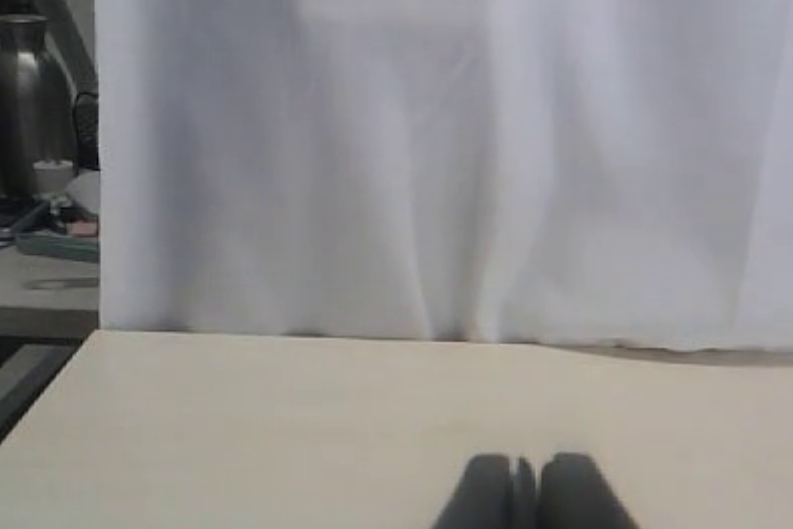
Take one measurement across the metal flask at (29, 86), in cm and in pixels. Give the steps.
Physical size ≈ 14.3 cm
Endpoints: (23, 15), (36, 160)
Size in the image = sqrt((36 - 23)^2 + (160 - 15)^2) = 146 px
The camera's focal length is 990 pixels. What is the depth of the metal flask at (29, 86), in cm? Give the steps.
Depth = focal length * physical size / size in the image = 990 * 14.3 / 146 = 97.0 cm
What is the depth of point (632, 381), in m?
0.67
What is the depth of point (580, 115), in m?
0.64
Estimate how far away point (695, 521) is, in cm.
52.1
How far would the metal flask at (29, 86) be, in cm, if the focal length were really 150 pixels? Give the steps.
Depth = focal length * physical size / size in the image = 150 * 14.3 / 146 = 14.7 cm
